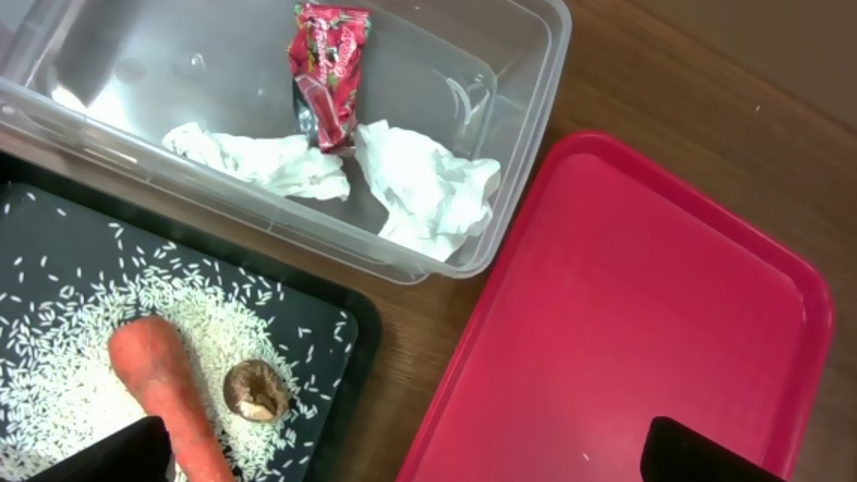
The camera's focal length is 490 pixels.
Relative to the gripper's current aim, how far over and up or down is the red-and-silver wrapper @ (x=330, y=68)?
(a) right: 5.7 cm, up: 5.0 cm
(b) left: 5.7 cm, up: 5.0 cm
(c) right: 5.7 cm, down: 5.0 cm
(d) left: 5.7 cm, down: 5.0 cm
b
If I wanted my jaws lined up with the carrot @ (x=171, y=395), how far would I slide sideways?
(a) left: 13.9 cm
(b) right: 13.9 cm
a
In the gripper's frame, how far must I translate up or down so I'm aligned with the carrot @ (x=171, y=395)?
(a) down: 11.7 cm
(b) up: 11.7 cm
a
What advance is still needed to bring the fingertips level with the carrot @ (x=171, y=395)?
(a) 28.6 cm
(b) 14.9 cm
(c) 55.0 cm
b
